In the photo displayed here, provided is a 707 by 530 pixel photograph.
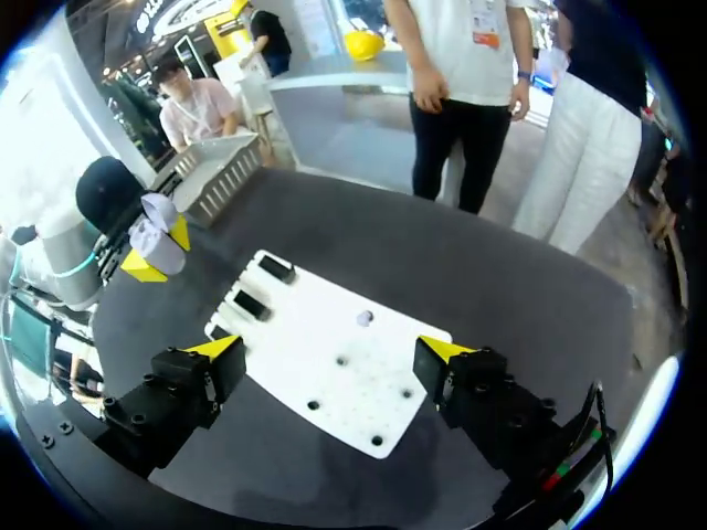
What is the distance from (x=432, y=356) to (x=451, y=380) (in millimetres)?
18

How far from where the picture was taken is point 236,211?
429 mm

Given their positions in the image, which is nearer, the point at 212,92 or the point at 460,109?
the point at 460,109

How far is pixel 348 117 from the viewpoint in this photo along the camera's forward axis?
4.761ft

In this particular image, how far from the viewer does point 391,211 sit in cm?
34.0

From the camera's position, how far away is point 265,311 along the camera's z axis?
283 millimetres

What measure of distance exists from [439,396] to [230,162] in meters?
0.491

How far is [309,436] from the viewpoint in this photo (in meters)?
0.206

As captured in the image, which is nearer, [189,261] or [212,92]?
[189,261]

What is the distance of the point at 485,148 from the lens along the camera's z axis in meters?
0.611

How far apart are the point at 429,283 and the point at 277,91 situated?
4.815 ft

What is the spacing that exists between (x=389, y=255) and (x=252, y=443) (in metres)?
0.307

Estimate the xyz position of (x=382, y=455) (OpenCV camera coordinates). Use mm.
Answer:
(44, 204, 174)

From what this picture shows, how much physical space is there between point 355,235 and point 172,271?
0.809 ft

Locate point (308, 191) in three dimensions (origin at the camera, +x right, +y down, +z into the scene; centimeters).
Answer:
(-5.6, -12.0, 40.6)

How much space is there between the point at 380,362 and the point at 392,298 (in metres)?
0.078

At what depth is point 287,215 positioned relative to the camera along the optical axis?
385mm

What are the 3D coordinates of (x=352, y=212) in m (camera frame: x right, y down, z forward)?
(0.020, -0.071, 0.355)

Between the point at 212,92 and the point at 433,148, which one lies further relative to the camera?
the point at 212,92

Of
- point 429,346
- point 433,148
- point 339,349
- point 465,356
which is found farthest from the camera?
point 433,148

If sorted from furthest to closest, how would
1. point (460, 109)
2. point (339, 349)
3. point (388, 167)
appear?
point (388, 167) > point (460, 109) > point (339, 349)

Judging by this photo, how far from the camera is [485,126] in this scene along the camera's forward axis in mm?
531

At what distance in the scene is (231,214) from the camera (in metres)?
0.430
